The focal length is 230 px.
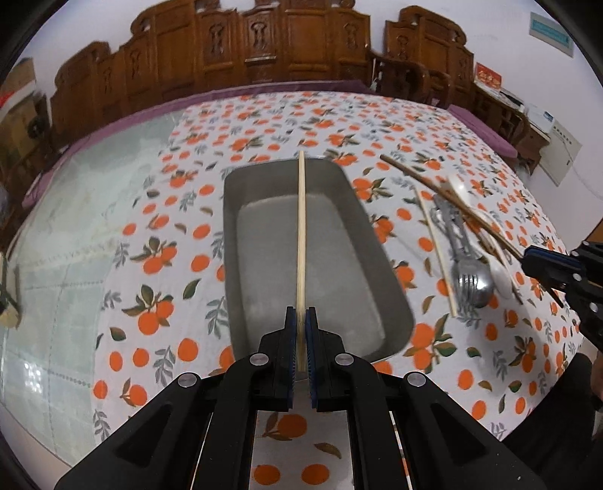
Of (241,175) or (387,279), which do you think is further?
(241,175)

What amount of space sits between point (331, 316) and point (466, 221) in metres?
0.24

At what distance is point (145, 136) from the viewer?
416 mm

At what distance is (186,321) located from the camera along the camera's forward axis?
0.624 ft

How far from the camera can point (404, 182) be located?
12.10 inches

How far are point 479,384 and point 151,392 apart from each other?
0.31 meters

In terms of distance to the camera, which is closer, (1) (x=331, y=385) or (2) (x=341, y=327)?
(1) (x=331, y=385)

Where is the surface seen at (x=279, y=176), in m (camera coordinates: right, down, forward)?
(-0.025, -0.090, 0.250)

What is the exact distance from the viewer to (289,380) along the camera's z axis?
0.243 feet

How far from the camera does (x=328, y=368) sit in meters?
0.08

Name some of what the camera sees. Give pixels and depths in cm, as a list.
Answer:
- grey metal tray (381, 256): 18.0 cm
- pale chopstick (300, 234): 16.1 cm

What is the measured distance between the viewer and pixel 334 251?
235 millimetres

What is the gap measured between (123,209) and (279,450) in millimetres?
374

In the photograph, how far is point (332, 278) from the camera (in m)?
0.22

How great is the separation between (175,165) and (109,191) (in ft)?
0.48

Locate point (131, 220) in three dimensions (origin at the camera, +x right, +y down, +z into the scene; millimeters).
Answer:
(-237, -51, 258)

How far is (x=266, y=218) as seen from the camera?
10.06 inches

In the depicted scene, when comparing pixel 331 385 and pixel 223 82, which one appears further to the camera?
pixel 223 82
